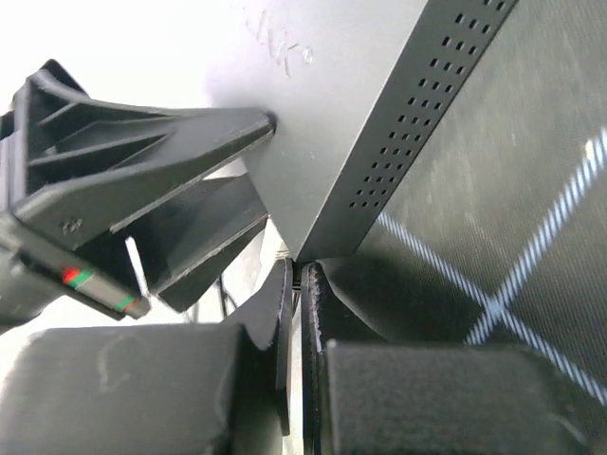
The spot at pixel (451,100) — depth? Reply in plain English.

The spot at pixel (451,100) sits about 9.4 cm away.

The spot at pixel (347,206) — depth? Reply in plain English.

The spot at pixel (347,206) sits about 11.2 cm away.

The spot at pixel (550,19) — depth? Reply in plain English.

The spot at pixel (550,19) sits about 7.7 cm away.

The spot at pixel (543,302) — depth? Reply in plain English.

The spot at pixel (543,302) sits about 8.1 cm away.

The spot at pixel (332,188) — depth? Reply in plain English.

The spot at pixel (332,188) sits about 10.4 cm away.

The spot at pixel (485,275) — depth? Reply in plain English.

The spot at pixel (485,275) sits about 9.2 cm away.

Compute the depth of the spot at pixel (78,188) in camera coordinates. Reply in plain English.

Around 11.0 cm.

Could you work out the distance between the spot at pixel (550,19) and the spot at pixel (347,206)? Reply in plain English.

They're about 6.4 cm apart.

